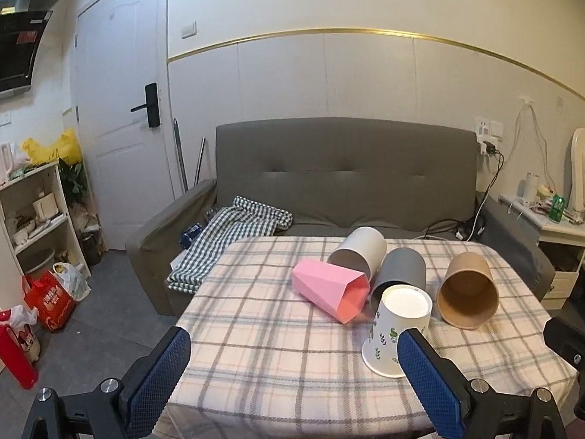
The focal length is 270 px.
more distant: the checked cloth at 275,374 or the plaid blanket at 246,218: The plaid blanket.
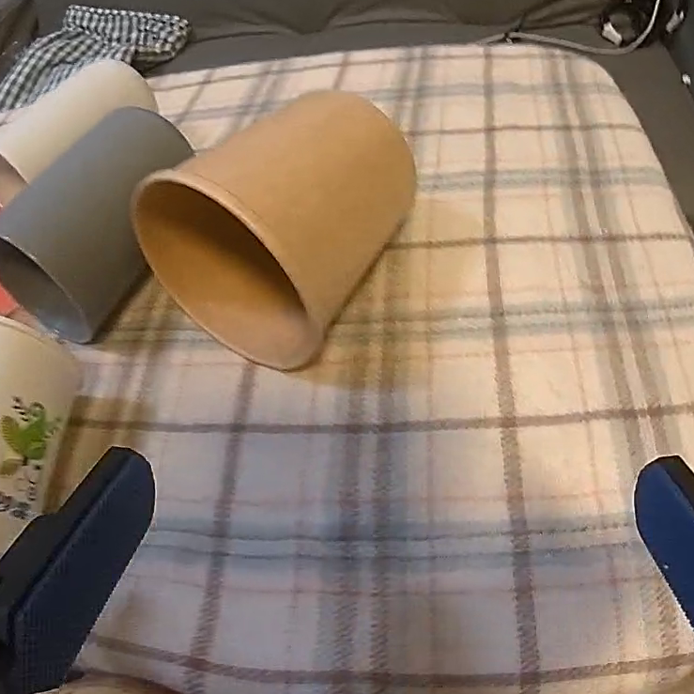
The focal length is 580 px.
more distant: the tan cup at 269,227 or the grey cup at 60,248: The grey cup.
